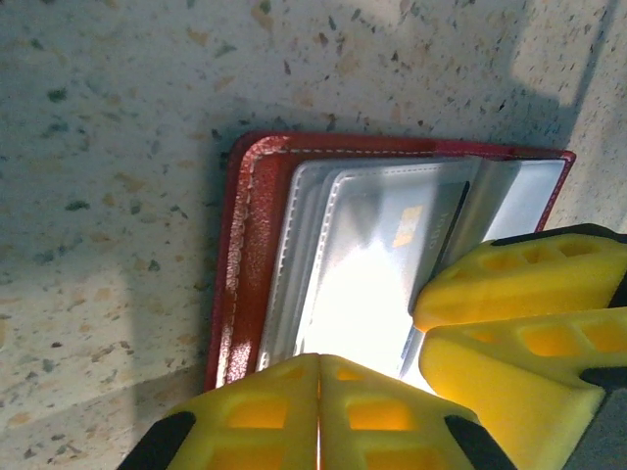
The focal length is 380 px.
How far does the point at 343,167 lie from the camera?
7.5 cm

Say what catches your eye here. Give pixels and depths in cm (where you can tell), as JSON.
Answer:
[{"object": "open card holder", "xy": [238, 257], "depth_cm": 7.3}, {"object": "clear pockets", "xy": [323, 220]}]

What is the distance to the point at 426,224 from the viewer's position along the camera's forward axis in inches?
4.17

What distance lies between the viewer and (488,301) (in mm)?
117

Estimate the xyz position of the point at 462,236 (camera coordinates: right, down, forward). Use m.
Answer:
(0.049, 0.001, 0.124)

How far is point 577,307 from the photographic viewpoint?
0.115m

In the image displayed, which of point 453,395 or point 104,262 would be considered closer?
point 104,262

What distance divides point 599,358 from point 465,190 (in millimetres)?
53

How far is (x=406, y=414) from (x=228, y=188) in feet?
0.166

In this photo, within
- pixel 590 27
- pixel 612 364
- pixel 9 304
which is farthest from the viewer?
pixel 590 27

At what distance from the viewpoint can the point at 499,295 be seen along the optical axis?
0.117 meters

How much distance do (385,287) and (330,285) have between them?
0.078 feet

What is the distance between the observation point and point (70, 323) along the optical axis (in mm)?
64

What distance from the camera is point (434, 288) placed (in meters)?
0.120

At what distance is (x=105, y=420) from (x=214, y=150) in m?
0.060

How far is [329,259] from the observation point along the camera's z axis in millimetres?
85

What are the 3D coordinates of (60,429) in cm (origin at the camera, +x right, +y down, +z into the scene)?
(-4.9, 3.7, 7.3)

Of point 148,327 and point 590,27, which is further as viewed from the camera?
point 590,27
